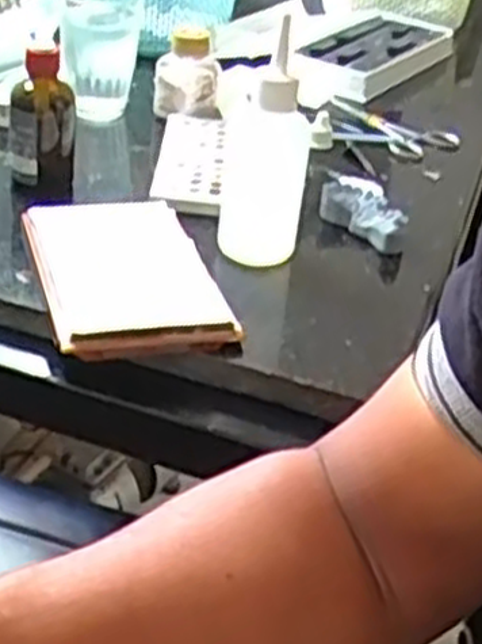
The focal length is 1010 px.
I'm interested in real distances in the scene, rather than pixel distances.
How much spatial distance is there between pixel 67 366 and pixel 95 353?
1.6 centimetres

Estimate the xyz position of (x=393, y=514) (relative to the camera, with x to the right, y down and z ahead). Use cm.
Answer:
(5.7, 7.2, 39.0)

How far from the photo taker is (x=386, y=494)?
38.9cm

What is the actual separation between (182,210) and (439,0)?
0.582 m

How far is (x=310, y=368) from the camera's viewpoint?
526mm

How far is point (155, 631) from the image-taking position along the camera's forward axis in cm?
35.5

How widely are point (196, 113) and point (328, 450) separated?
16.51 inches

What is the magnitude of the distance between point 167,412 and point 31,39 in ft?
1.527

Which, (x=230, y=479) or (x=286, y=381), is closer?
(x=230, y=479)

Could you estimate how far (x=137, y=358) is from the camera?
20.35 inches

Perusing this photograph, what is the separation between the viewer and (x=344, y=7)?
3.585ft

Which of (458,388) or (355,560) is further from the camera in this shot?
(355,560)

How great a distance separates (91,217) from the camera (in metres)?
0.621

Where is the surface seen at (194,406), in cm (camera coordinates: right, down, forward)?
(-2.4, 4.2, 51.6)

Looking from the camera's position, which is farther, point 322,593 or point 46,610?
point 322,593

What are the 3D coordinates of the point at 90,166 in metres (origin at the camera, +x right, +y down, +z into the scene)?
(-0.119, -0.123, 0.790)

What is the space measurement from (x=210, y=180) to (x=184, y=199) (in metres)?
0.037

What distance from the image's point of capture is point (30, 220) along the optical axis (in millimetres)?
613

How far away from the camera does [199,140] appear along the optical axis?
2.448ft

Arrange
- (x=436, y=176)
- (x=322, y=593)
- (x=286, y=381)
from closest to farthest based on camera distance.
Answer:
1. (x=322, y=593)
2. (x=286, y=381)
3. (x=436, y=176)

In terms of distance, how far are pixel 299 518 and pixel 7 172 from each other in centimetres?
36.5

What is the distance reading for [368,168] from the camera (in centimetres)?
76.4

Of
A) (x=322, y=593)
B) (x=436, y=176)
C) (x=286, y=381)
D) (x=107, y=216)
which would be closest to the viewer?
(x=322, y=593)
